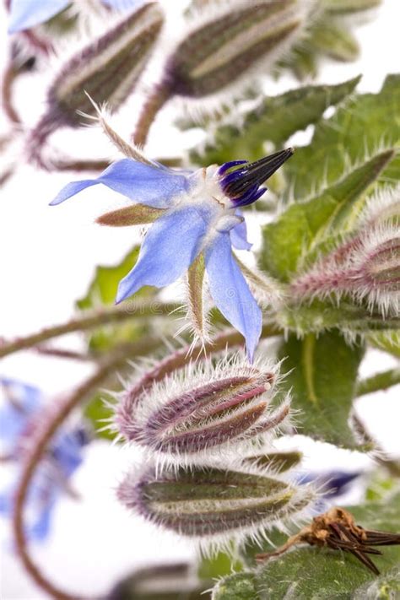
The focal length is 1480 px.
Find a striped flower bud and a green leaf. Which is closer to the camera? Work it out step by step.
Striped flower bud: pixel (213, 501), depth ≈ 13.1 cm
Green leaf: pixel (272, 122), depth ≈ 16.7 cm
Depths: 13.1 < 16.7
Closer to the camera: striped flower bud
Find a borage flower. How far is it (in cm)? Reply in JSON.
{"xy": [190, 229], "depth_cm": 12.6}
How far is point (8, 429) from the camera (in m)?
0.207
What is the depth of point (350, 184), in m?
0.142
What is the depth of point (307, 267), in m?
0.143
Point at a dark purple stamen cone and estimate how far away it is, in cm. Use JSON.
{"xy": [250, 176], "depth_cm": 12.8}
